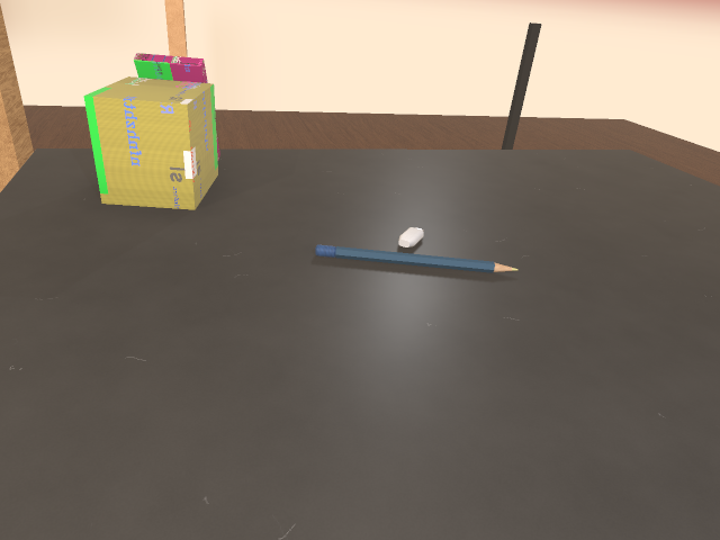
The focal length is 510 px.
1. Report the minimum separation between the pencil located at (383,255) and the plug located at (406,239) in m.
0.019
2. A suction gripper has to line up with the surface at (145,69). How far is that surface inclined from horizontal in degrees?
64
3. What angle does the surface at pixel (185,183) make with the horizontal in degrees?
90
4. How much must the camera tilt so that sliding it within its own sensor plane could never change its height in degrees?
61
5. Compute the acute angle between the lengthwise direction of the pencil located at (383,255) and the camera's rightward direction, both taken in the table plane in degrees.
3
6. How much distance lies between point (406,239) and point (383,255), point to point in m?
0.034
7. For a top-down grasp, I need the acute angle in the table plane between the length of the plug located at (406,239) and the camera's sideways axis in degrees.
63
